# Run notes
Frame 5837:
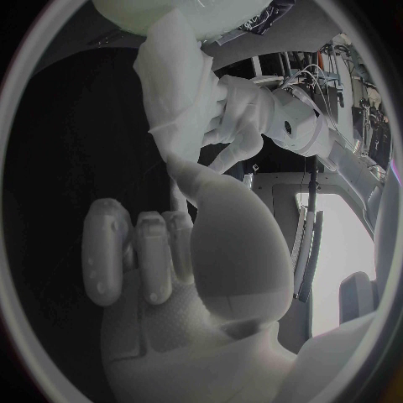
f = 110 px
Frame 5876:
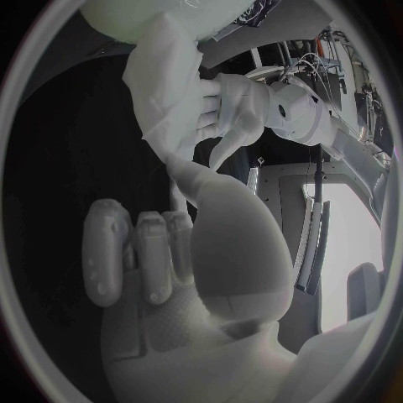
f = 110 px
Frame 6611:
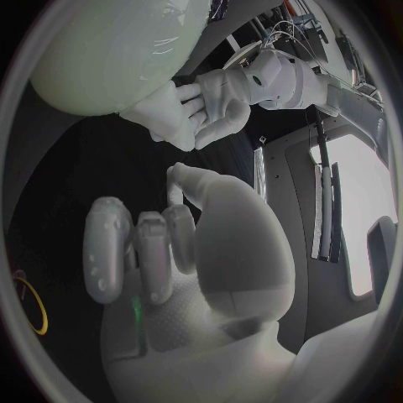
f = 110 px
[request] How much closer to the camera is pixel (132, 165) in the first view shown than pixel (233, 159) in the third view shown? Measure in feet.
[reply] 3.4
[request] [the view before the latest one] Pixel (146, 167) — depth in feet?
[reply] 1.8
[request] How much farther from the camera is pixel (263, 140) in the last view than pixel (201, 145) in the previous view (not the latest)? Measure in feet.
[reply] 5.3
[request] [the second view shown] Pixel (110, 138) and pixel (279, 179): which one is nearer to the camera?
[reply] pixel (110, 138)
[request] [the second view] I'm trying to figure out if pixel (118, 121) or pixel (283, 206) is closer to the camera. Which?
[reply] pixel (118, 121)
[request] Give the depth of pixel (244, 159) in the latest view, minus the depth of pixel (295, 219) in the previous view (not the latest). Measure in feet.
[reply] 1.7
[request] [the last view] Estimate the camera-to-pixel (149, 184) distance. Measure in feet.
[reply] 1.9
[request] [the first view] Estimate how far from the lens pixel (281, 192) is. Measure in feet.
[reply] 6.8
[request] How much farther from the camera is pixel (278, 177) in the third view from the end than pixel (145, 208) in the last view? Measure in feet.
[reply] 6.2
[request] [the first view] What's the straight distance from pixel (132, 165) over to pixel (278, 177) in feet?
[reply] 10.1
